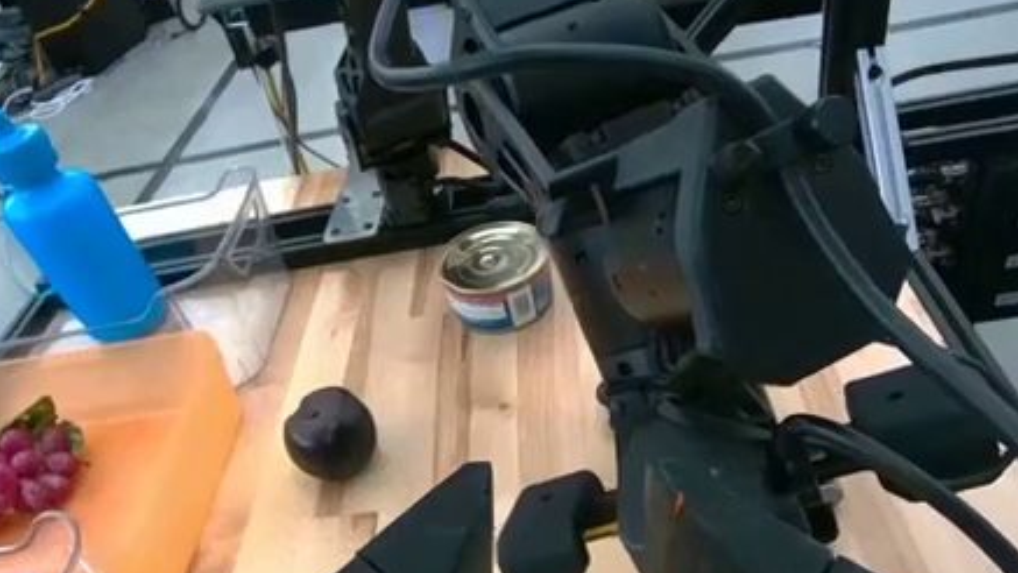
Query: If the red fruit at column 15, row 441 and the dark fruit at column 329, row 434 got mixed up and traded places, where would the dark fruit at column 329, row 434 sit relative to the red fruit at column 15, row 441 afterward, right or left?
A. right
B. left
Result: B
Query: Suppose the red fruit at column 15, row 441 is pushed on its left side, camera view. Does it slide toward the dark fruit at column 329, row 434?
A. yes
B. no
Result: A
